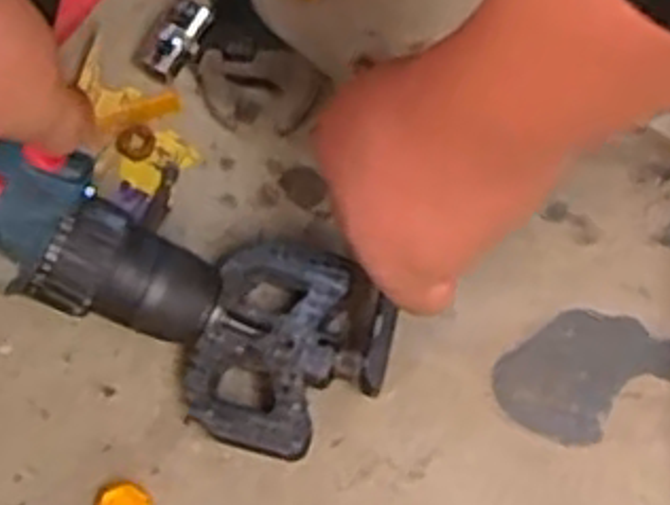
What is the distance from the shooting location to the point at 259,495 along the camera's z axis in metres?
0.497

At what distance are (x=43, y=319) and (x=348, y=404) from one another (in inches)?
5.41

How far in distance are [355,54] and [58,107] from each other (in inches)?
8.57

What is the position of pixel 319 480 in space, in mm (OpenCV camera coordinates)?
(-6, 94, 499)

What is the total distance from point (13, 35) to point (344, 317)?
0.711 ft

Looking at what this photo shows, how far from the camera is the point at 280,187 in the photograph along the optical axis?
1.785ft

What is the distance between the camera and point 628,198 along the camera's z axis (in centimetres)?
53.9

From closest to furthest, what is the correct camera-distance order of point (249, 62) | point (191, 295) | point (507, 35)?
point (507, 35), point (191, 295), point (249, 62)

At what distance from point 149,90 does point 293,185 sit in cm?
8.7

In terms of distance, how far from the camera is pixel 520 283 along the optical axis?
52.2 centimetres

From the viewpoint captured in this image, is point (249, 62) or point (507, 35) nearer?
point (507, 35)

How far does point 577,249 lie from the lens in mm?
528

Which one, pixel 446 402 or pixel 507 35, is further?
pixel 446 402

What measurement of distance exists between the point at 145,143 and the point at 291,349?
12.8 centimetres

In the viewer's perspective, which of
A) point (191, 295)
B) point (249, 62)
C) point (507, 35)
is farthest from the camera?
point (249, 62)

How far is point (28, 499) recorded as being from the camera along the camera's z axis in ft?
1.636

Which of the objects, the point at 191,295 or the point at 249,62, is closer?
the point at 191,295

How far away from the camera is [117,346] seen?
519mm

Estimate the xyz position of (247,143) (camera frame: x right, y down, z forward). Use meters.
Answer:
(-0.041, -0.052, 0.558)

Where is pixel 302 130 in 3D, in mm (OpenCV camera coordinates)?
(-15, -57, 553)

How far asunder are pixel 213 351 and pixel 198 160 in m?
0.102

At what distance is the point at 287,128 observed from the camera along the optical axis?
1.806 feet

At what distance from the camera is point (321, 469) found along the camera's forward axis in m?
0.501
